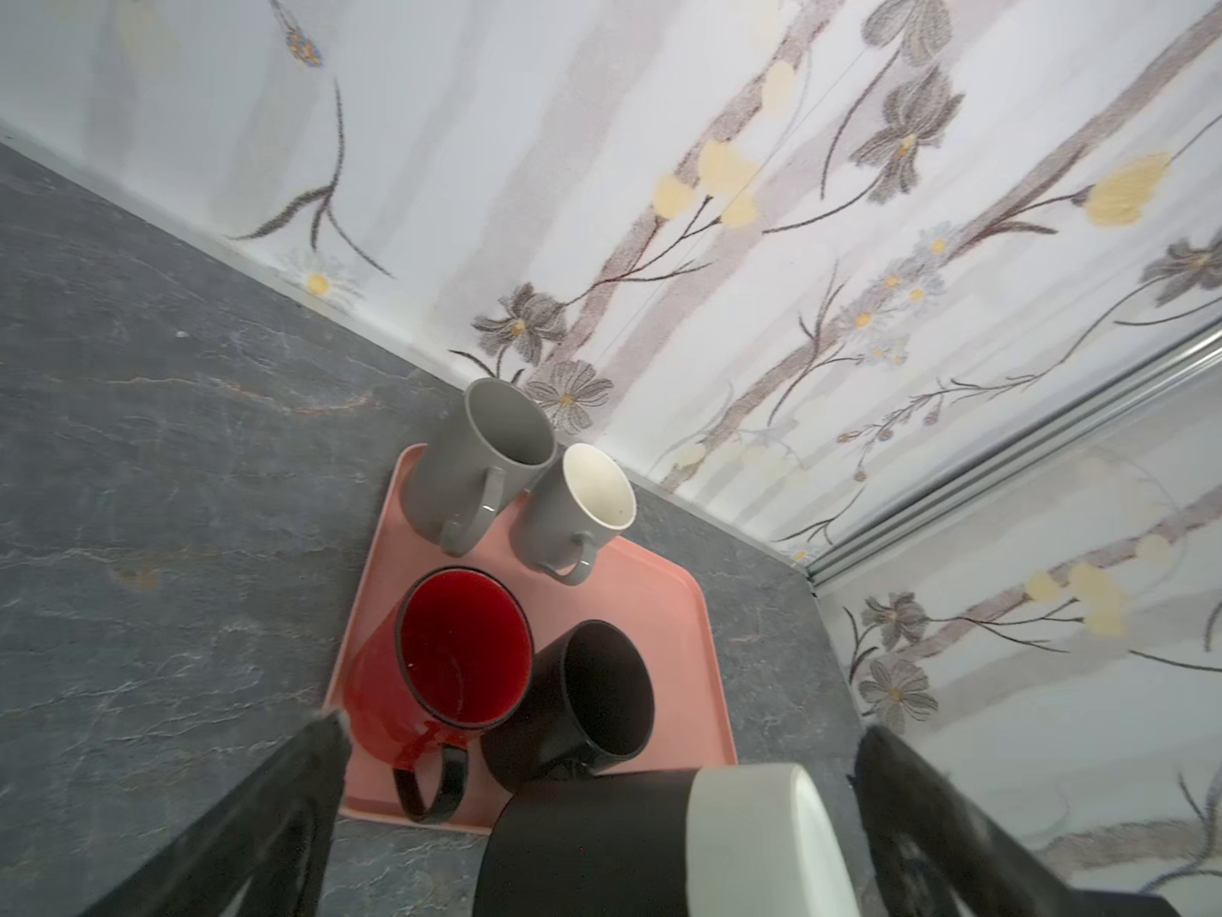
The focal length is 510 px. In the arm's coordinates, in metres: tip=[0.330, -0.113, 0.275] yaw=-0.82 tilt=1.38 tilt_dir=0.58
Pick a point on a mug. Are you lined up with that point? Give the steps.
Mug: pixel (648, 842)
Spot straight below the gripper: below the picture
Error right in the picture ≈ 0.066 m
Error up in the picture ≈ 0.006 m
Picture right, in the arm's axes = (cos(yaw), sin(yaw)) = (cos(-0.82), sin(-0.82)) = (0.682, -0.731)
Picture up, in the arm's axes = (-sin(yaw), cos(yaw)) = (0.731, 0.682)
Move = error right × picture right + error up × picture up = 0.066 × (0.682, -0.731) + 0.006 × (0.731, 0.682) = (0.049, -0.044) m
Goal = tip + move = (0.330, -0.113) + (0.049, -0.044) = (0.379, -0.157) m
Length of the move = √(0.049² + (-0.044)²) = 0.066 m
Lined up (within 0.02 m)? 0.066 ≥ 0.02, so no
